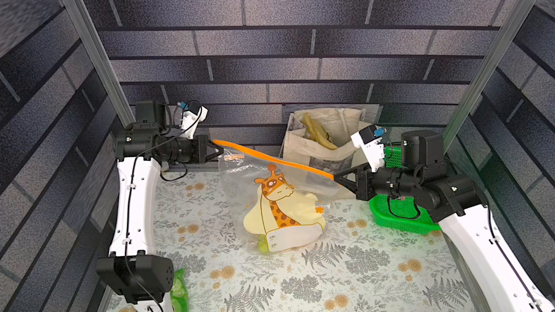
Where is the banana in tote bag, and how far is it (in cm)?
(317, 132), 96.5 cm
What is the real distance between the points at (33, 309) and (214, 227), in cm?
53.4
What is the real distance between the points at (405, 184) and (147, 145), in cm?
48.9
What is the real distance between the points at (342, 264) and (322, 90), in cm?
59.7
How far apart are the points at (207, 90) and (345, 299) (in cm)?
82.0
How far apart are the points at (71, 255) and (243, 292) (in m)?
0.486
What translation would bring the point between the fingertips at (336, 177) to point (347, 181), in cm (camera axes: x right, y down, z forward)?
2.3, 1.1, -1.1
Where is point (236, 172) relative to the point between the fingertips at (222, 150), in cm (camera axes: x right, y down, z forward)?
3.3, 5.4, 3.5
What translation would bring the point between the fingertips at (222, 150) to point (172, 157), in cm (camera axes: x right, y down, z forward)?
-8.9, 3.5, -11.9
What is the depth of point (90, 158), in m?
0.869
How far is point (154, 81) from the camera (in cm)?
96.7
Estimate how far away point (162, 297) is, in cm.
55.6
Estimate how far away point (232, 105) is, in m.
1.046
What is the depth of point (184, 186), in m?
1.182
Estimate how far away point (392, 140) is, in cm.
117.2
